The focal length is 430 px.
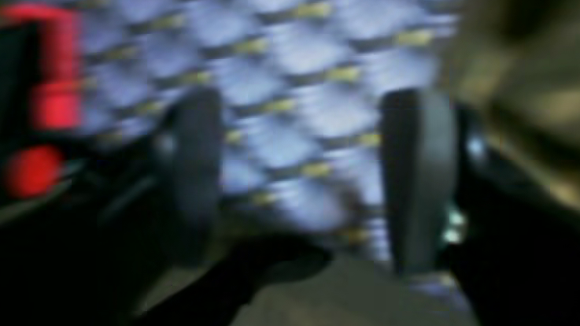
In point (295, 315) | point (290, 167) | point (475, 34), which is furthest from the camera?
point (295, 315)

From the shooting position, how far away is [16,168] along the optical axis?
18.2 cm

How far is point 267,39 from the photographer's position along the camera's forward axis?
161mm

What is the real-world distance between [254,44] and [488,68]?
0.084 m

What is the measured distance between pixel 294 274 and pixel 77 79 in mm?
883

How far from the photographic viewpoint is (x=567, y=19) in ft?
0.412

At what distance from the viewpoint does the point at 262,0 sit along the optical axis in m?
0.158

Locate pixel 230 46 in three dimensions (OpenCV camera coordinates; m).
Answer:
(-0.023, -0.046, 0.166)

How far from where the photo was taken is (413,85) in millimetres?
146

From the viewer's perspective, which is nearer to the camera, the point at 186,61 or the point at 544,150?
the point at 544,150

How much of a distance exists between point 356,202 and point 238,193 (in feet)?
0.161

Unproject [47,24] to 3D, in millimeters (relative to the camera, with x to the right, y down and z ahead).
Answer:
(-103, -59, 182)

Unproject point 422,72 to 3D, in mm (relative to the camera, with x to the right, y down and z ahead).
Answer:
(45, -31, 144)

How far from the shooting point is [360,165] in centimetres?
15.9

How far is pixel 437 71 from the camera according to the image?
142 millimetres

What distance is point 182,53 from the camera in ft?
0.569

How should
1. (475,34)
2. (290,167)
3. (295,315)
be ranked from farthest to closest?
(295,315) > (290,167) > (475,34)

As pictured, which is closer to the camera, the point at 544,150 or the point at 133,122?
the point at 544,150

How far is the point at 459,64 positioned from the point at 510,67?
0.015 metres

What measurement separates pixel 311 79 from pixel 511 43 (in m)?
0.068

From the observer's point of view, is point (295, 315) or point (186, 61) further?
point (295, 315)

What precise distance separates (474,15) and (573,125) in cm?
4.7

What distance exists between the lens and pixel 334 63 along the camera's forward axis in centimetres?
15.4
